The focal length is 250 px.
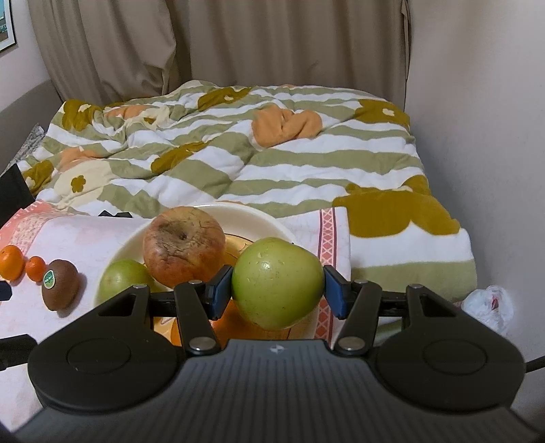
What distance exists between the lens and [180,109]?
95.6cm

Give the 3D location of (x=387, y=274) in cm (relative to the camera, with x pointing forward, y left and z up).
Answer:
(33.0, -16.0, -9.1)

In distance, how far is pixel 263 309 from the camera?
0.369ft

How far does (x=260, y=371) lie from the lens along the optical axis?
0.048 metres

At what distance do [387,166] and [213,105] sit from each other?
2.451 feet

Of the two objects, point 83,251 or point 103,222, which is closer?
point 83,251

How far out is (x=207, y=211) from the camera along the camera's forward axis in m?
0.249

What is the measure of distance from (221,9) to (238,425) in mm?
1376

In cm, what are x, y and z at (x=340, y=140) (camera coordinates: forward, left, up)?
(69.2, -18.6, 20.0)

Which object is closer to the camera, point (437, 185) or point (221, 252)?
point (221, 252)

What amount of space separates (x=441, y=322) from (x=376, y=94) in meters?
1.355

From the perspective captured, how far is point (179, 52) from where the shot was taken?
107.1 centimetres

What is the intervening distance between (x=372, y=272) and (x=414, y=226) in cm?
9.6

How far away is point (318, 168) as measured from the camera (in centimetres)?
62.9

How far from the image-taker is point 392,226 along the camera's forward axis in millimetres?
358

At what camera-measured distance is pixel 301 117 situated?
2.492ft

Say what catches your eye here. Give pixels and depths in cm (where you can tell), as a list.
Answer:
- striped quilt (238, 153): 66.9 cm
- white plastic bag (489, 305)

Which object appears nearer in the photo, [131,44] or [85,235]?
[85,235]
